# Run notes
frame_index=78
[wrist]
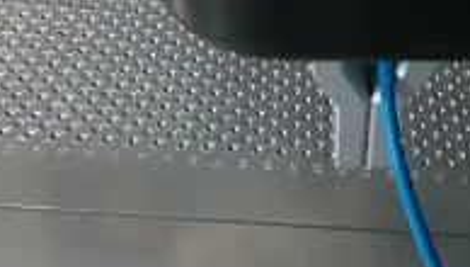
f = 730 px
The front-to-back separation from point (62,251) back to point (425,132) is 3.3 inches.
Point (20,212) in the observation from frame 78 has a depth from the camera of 21.7 inches.
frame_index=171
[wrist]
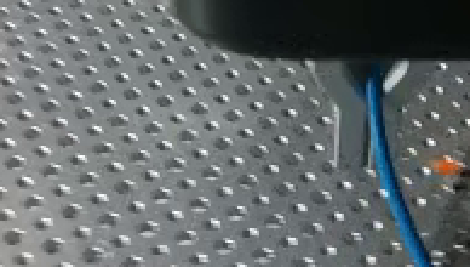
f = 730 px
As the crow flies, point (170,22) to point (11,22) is 3.8 inches.
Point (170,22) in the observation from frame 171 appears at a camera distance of 18.3 inches.
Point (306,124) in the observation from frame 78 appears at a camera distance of 24.3 inches.
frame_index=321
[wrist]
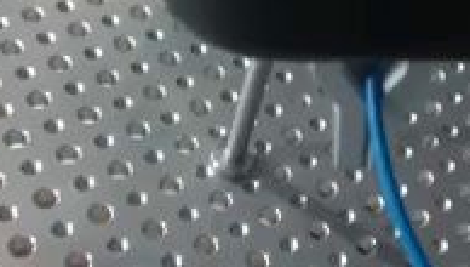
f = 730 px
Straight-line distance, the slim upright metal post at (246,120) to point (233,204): 1.5 inches.
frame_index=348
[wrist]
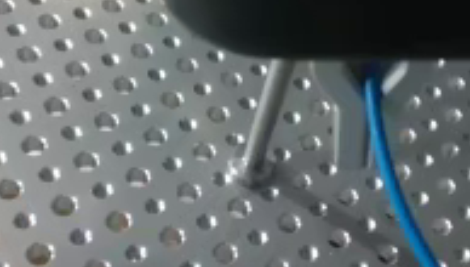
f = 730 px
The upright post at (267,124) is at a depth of 10.5 inches.
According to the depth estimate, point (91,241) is 10.6 inches from the camera.
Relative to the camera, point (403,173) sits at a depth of 12.1 inches.
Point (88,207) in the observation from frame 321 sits 11.0 inches from the camera.
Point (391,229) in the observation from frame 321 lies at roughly 11.6 inches from the camera.
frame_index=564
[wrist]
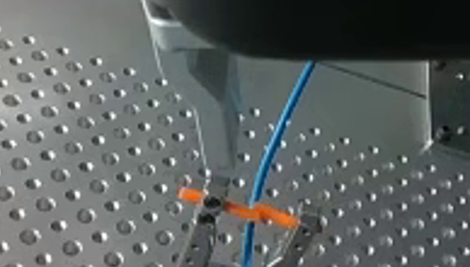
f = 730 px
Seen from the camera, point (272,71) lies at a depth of 19.3 inches.
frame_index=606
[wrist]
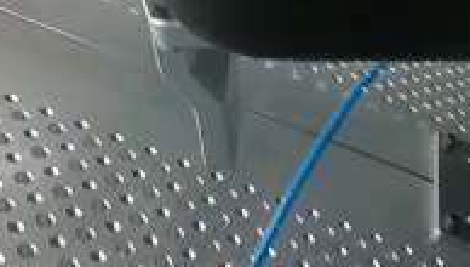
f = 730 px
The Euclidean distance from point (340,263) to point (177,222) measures 3.6 inches.
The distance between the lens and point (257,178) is 17.1 inches.
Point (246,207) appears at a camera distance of 16.3 inches.
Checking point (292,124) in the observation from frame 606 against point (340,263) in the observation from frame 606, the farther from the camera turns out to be point (292,124) in the observation from frame 606.
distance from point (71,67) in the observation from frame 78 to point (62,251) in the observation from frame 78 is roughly 7.3 inches
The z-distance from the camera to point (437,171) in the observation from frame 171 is 15.3 inches.
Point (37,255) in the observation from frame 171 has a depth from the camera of 14.5 inches.
